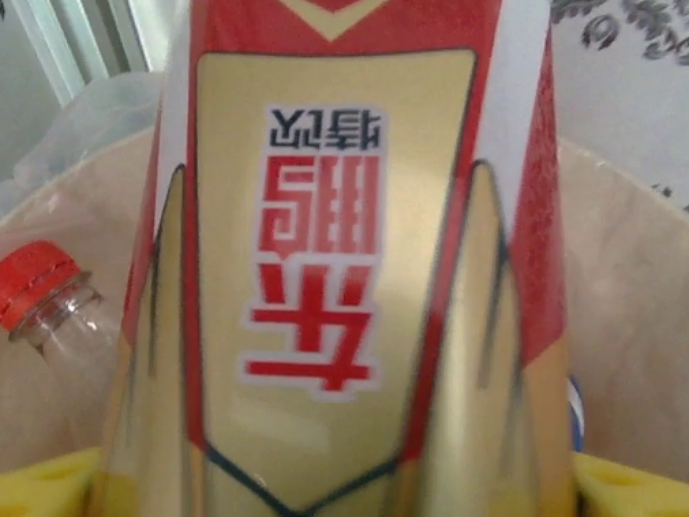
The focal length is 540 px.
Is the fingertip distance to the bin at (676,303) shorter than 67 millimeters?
No.
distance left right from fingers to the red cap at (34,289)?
96 millimeters to the left.
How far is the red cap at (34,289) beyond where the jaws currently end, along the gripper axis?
Around 80 millimeters.
